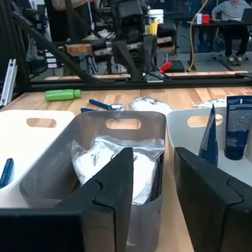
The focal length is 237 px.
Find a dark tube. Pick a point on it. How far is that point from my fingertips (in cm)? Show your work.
Where the fingertips would meet: pixel (158, 160), depth ≈ 10.9 cm
Dark tube: pixel (238, 126), depth ≈ 35.5 cm
Forward = object depth − fingertip depth = 35.5 − 10.9 = 24.6 cm
Right of the fingertips ≈ 14.5 cm
Down from the fingertips ≈ -1.0 cm
Straight-line distance = √(forward² + right² + down²) = √(24.6² + 14.5² + (-1.0)²) = 28.6 cm
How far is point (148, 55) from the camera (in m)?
0.50
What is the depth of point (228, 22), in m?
3.48
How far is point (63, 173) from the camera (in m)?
0.31
